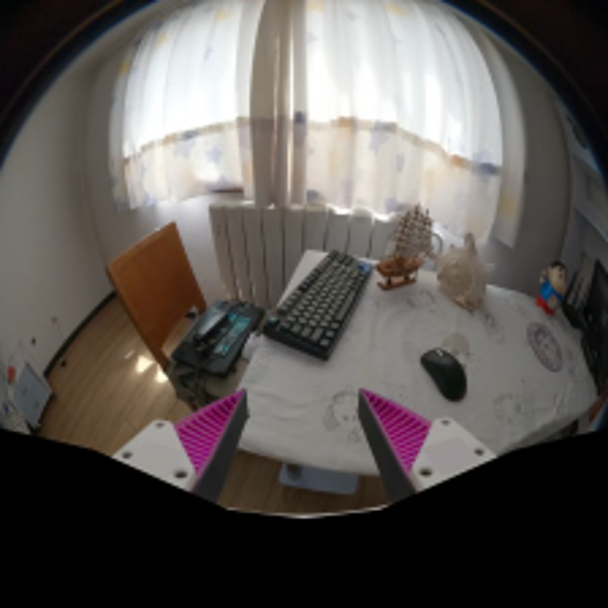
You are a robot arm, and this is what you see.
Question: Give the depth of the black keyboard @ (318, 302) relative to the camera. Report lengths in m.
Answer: 0.499

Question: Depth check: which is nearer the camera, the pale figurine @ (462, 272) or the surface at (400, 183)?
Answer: pale figurine @ (462, 272)

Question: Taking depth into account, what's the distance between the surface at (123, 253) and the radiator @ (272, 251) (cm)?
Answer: 60.8

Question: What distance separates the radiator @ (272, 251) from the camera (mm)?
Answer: 988

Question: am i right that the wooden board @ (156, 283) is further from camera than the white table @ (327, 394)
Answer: yes

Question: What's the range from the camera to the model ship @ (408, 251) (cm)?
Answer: 55.5

